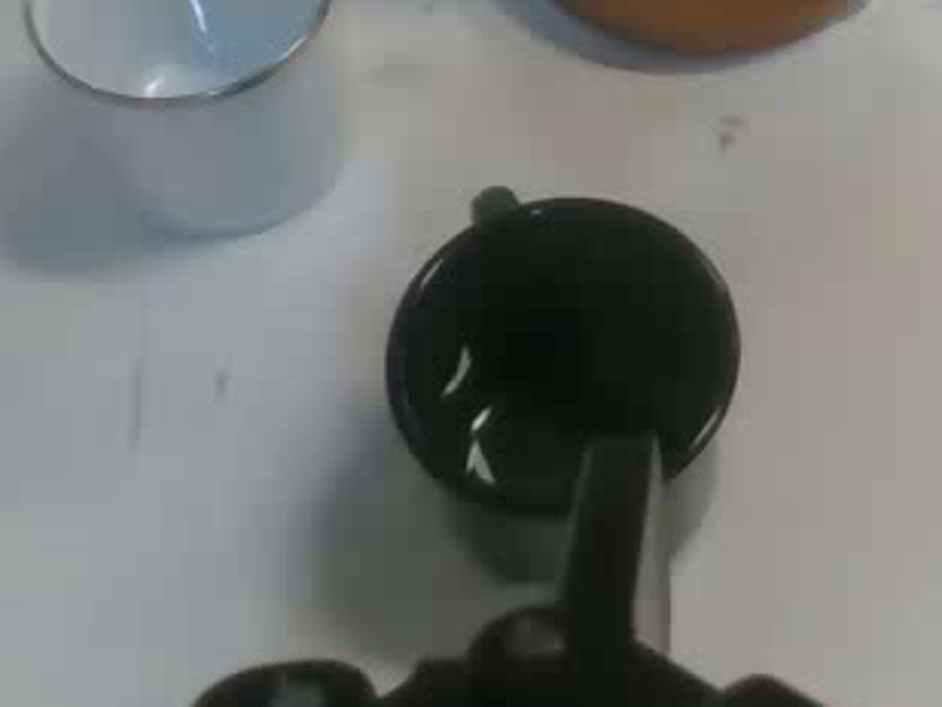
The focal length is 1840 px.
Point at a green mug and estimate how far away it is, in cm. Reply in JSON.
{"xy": [562, 351], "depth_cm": 51.7}
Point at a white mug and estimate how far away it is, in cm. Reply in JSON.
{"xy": [187, 35], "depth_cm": 57.4}
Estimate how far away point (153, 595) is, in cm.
51.5
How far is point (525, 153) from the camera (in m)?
0.60
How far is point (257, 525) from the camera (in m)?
0.53
